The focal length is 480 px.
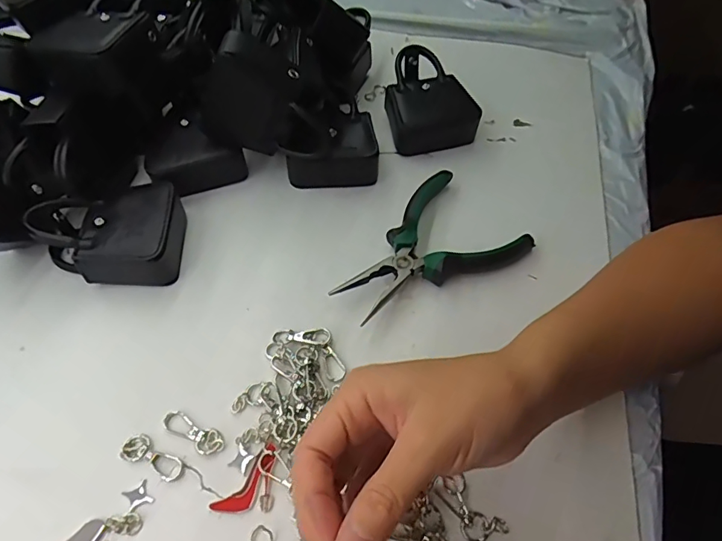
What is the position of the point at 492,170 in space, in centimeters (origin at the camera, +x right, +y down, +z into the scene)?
(12.2, -9.3, 44.9)

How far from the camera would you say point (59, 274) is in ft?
1.175

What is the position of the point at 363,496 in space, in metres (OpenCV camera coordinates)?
(0.001, 0.091, 0.194)

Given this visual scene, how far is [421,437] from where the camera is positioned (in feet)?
0.659

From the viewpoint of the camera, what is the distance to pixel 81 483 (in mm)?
282

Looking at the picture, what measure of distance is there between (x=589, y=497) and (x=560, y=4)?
1.852 ft

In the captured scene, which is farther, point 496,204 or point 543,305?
point 496,204

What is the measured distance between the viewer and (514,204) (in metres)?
0.435

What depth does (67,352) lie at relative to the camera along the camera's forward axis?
32.8cm

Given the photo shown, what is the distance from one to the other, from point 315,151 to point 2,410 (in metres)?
0.275

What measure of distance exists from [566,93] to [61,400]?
0.526 meters

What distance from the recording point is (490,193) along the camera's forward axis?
17.24 inches

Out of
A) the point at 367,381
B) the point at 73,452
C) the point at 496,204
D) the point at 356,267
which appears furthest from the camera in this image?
the point at 496,204

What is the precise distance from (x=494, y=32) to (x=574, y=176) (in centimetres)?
22.5

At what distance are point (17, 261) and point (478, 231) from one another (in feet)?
1.193

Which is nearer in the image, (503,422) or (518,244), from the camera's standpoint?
(503,422)

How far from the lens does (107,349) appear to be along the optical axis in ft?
1.082

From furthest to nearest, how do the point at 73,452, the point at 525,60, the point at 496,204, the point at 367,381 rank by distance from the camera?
the point at 525,60, the point at 496,204, the point at 73,452, the point at 367,381

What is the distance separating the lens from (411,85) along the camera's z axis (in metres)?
0.444

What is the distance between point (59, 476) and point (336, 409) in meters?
0.187

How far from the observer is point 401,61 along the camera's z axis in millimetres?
451

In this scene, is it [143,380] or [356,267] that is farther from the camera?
[356,267]

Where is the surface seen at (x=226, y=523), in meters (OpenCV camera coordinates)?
(-0.075, 0.142, 0.270)
